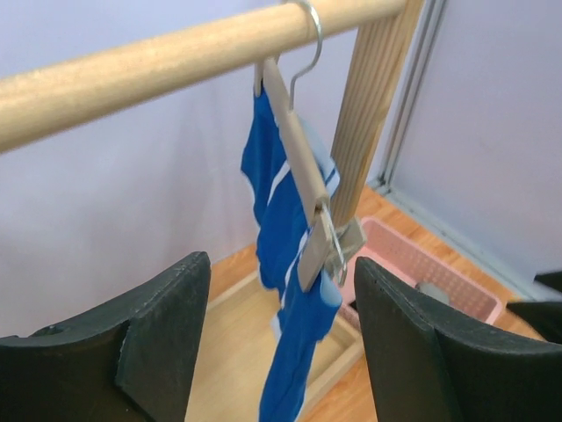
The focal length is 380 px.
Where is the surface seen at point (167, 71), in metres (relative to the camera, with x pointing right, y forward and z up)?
(-0.056, 0.187, 0.069)

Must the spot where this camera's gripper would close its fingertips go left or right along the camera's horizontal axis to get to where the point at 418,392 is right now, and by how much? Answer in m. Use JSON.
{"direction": "right", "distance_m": 0.031}

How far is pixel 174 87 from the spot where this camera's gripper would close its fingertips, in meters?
0.110

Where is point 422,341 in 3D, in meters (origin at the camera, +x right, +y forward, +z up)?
(0.029, 0.077, -0.027)

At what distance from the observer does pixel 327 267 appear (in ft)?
0.724

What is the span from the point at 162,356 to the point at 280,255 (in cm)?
28.1

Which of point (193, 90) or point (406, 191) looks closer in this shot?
point (193, 90)

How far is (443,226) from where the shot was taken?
0.941m

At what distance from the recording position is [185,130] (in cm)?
55.9

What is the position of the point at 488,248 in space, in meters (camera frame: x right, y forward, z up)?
(0.486, 0.885, -0.087)

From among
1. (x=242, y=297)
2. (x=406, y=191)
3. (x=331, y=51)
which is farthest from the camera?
(x=406, y=191)

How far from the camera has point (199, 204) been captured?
2.183 feet

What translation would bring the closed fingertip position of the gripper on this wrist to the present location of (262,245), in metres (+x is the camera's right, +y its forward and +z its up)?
(-0.019, 0.264, -0.018)

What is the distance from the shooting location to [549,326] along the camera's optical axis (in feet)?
1.304

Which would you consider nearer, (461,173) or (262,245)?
(262,245)

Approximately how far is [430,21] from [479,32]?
0.319 feet

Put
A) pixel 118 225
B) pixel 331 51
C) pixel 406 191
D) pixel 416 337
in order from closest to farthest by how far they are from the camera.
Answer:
pixel 416 337
pixel 118 225
pixel 331 51
pixel 406 191

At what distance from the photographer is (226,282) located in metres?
0.761

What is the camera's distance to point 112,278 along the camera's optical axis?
63.4 centimetres

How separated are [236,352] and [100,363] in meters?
0.627

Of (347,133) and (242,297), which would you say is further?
(242,297)

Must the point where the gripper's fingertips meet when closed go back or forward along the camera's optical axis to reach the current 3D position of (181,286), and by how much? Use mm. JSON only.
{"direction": "back", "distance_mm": 31}

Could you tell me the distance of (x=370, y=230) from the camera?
806 millimetres

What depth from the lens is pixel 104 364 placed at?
6.9 centimetres

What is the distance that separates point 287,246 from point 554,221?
25.55 inches

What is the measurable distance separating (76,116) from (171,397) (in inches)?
5.02

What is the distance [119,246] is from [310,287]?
0.459m
